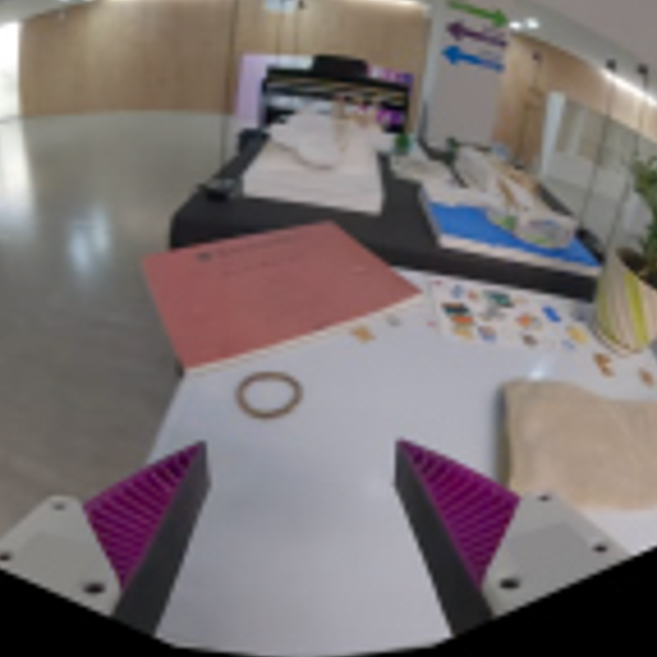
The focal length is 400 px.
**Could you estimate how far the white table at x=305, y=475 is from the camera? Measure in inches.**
14.2 inches

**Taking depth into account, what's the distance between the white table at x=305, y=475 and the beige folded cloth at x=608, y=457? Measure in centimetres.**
36.6 centimetres

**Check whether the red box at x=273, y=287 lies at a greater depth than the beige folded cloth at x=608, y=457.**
Yep

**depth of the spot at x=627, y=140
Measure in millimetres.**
4372 millimetres

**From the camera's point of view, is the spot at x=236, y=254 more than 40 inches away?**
Nope

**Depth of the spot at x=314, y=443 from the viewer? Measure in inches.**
15.4 inches

